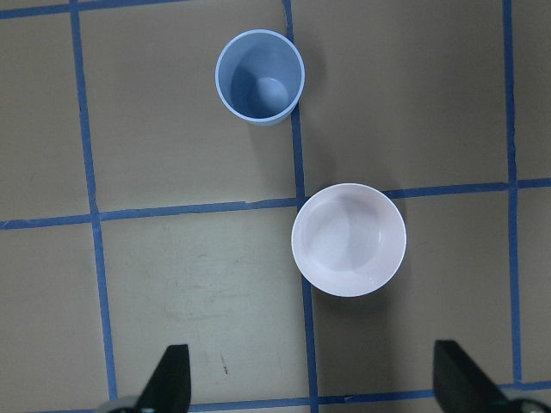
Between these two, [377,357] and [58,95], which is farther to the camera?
[377,357]

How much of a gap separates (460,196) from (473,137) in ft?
0.22

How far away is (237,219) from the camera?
0.46 m

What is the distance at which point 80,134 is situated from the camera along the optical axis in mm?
449

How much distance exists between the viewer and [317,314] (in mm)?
473

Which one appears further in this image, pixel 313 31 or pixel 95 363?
pixel 95 363

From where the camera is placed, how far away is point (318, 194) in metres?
0.42

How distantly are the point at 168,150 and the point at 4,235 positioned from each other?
0.719 ft

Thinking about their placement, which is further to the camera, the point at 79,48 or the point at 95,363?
the point at 95,363

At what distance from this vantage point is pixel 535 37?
42.0cm

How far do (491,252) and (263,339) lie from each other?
281mm

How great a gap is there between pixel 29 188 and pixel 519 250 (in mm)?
562

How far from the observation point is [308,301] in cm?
47.0

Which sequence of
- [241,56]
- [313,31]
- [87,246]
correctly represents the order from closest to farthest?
[241,56] < [313,31] < [87,246]

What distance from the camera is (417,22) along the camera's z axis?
0.42 meters

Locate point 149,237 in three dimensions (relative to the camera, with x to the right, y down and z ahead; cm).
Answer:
(-15.3, 3.8, 46.4)

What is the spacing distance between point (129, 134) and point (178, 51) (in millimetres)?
106

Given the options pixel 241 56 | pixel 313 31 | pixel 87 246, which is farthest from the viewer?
pixel 87 246

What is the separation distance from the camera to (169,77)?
1.439ft

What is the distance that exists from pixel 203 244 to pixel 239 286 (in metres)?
0.06

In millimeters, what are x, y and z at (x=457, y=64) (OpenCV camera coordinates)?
(187, -151, 429)

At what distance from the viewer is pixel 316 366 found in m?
0.48

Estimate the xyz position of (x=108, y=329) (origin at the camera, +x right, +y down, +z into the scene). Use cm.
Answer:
(-20.8, 14.8, 48.0)
